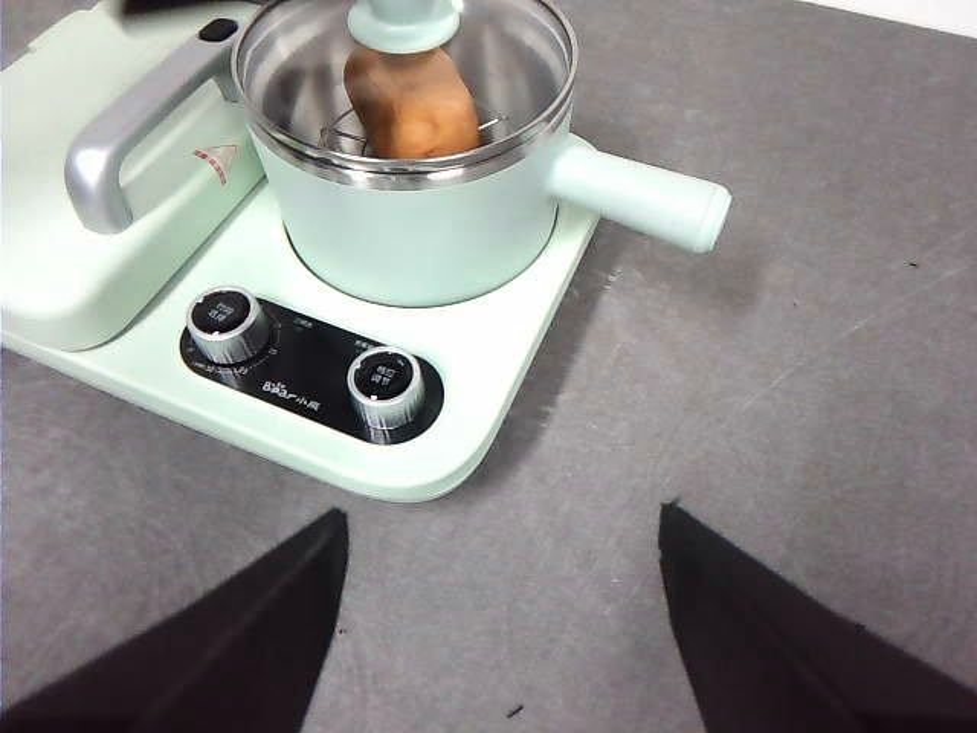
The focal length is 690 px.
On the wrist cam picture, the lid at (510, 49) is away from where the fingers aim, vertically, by 95 mm up.
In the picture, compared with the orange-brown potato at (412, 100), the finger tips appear lower.
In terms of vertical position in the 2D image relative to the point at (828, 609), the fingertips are further up.
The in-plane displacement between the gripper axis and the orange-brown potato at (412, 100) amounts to 41 mm to the left and 71 mm up.
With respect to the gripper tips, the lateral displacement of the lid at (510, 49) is 5 mm to the right.
